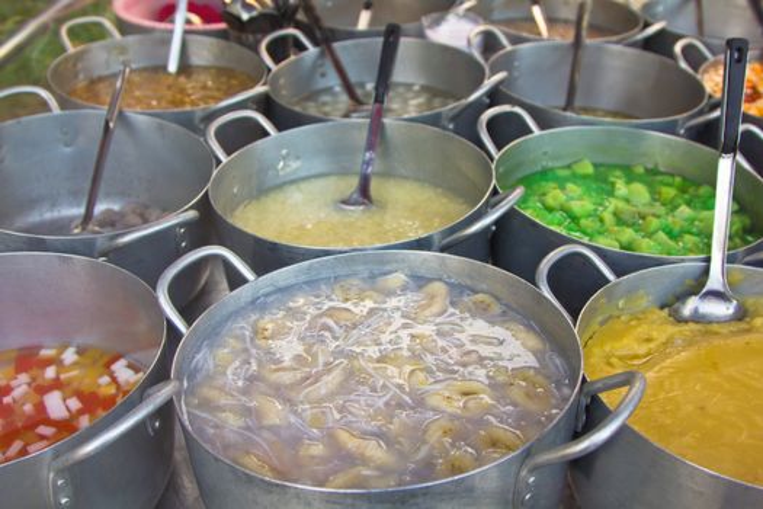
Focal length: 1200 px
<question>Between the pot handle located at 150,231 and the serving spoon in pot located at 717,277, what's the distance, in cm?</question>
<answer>55.8 centimeters</answer>
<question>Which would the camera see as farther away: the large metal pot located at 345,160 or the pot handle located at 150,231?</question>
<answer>The large metal pot</answer>
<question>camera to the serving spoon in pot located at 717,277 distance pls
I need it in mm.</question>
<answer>1186 millimeters</answer>
